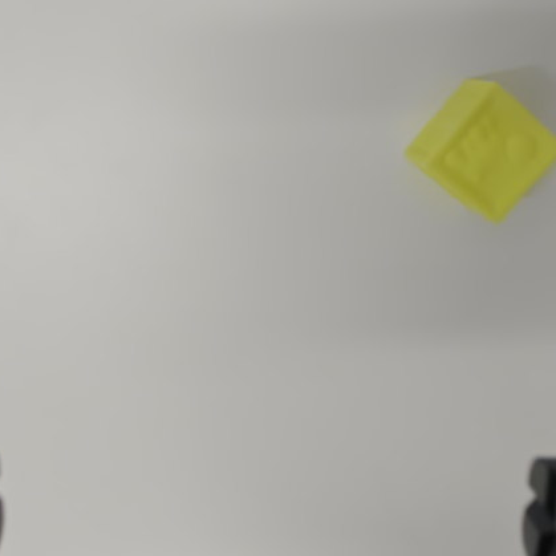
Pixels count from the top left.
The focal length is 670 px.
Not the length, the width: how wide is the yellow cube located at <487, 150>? Around 6.7 cm.
